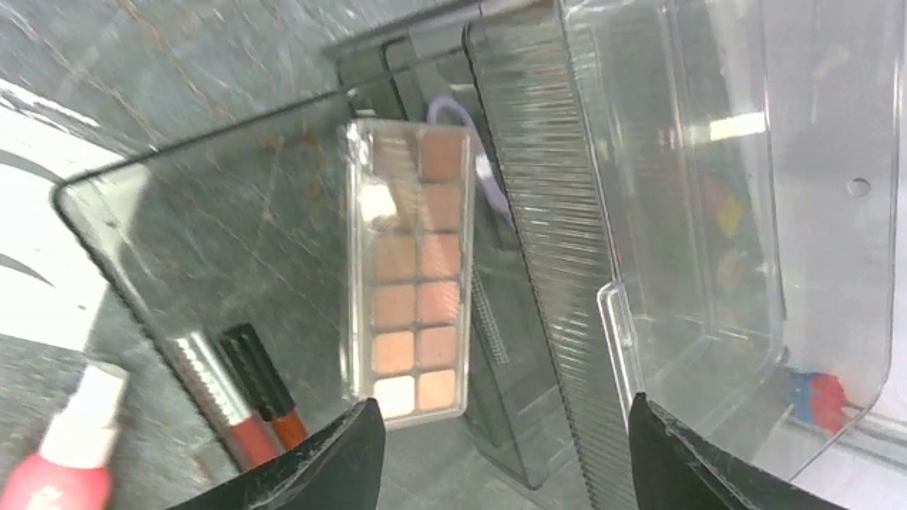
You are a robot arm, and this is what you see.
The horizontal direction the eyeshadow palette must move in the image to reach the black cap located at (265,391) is left.
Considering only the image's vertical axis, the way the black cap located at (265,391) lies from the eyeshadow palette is down.
